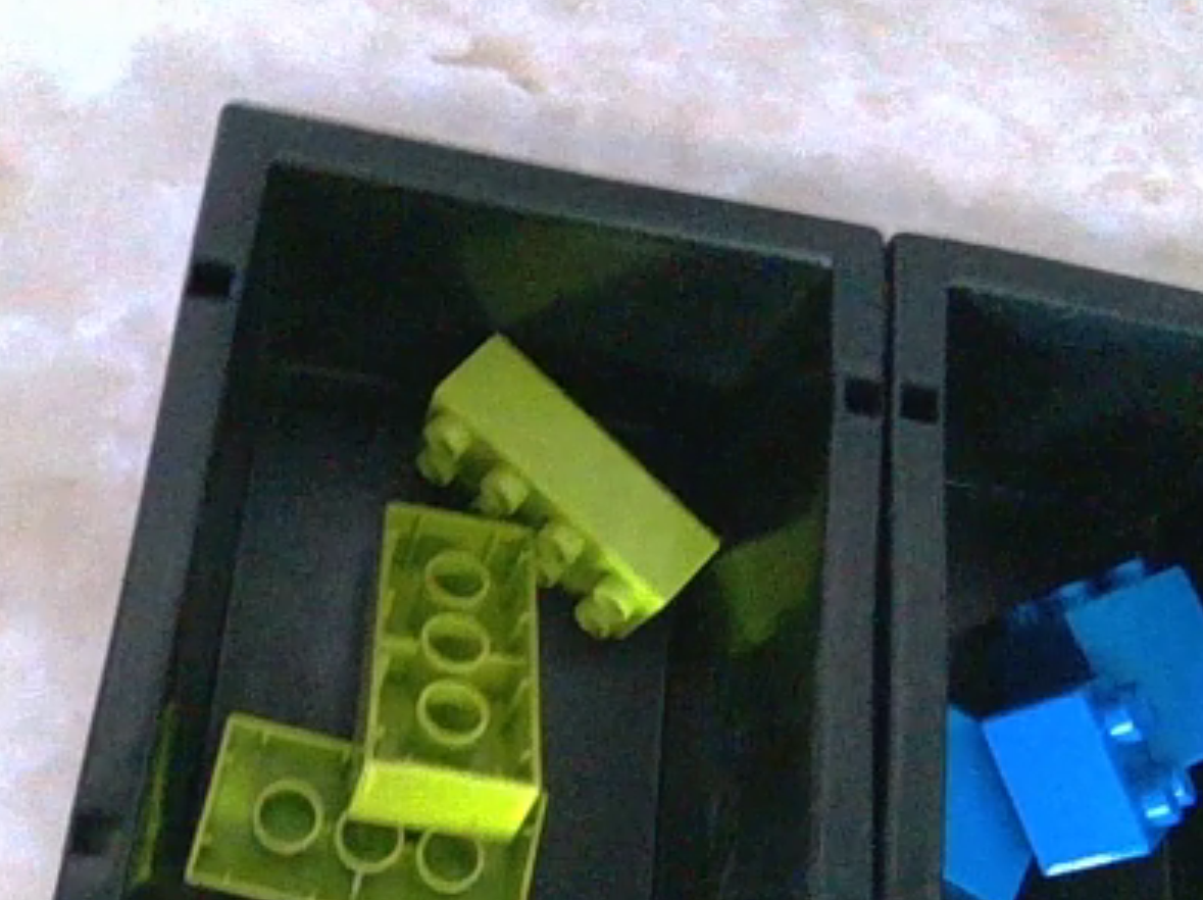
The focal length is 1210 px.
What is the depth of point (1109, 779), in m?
0.220
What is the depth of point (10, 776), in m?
0.248
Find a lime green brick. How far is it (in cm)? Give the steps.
Pixel: (506, 433)
Opposite edges: (443, 383), (668, 599)
Apparent size = √((668 - 443)² + (599 - 383)²) = 312 px
Real size ≈ 6.3 cm
Depth = focal length × real size / apparent size = 1210 × 6.3 / 312 = 24.4 cm
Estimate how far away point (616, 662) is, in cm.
26.8
